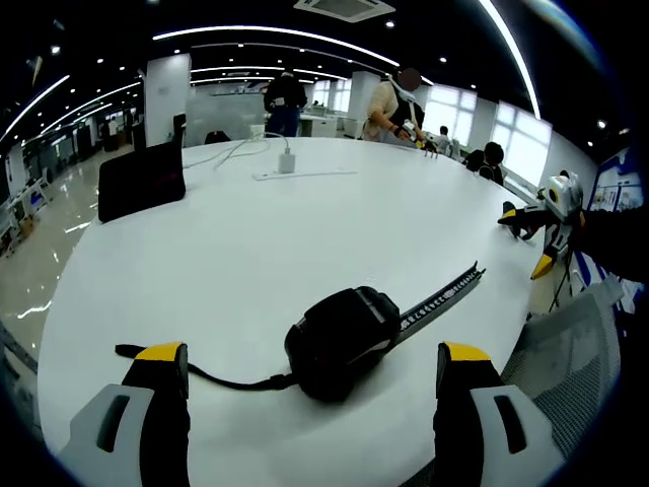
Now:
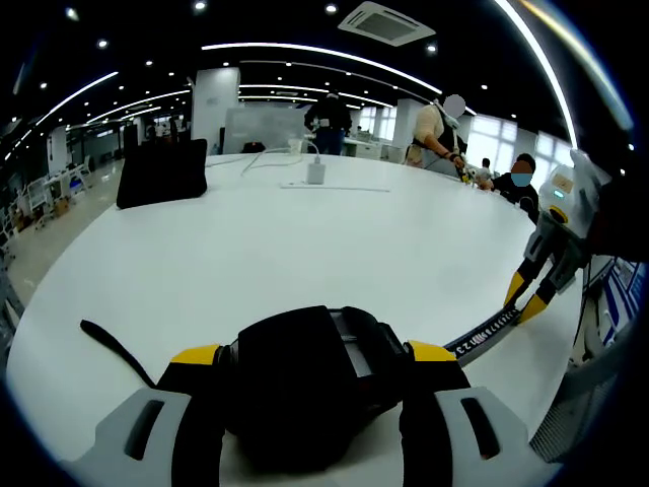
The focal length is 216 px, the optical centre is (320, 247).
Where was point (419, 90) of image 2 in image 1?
[375, 63]
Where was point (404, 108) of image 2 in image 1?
[359, 80]
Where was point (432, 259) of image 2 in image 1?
[403, 236]
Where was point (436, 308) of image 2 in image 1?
[412, 278]
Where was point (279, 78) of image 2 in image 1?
[230, 60]
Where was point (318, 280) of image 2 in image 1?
[317, 267]
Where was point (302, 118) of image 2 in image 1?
[261, 102]
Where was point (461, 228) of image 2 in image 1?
[425, 204]
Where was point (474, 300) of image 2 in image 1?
[441, 269]
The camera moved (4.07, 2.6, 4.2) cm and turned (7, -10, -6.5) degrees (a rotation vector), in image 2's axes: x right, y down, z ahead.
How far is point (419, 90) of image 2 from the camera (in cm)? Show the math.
In image 1: (375, 63)
Lens distortion: too large to triangulate
Depth by eye ~ 399.4 cm
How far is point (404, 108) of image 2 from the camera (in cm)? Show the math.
In image 1: (359, 80)
Lens distortion: too large to triangulate
Depth by eye ~ 492.8 cm
